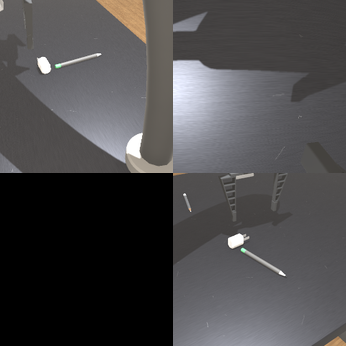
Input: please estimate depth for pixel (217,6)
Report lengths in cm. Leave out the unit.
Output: 11.8
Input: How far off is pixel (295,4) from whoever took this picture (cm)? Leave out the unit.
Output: 13.4
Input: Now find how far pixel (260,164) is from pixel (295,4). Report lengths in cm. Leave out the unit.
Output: 13.9
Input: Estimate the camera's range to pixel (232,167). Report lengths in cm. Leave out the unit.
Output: 15.6
